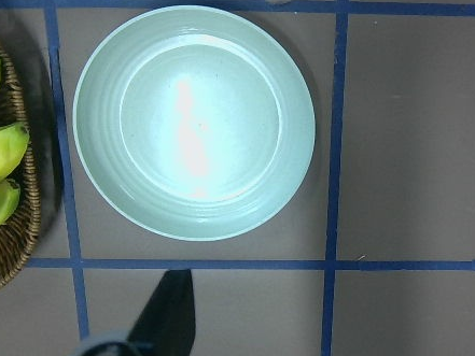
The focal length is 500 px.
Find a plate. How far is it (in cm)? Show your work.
Pixel: (193, 110)
Endpoints: (73, 123), (313, 123)
Size in the image = 313 − 73 = 240 px
Actual size ≈ 19.5 cm
Distance = focal length × actual size ÷ size in the image = 500 × 19.5 ÷ 240 = 40.6 cm
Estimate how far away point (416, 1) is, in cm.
41.2
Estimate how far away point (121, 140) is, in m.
0.427
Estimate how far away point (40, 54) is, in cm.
41.5
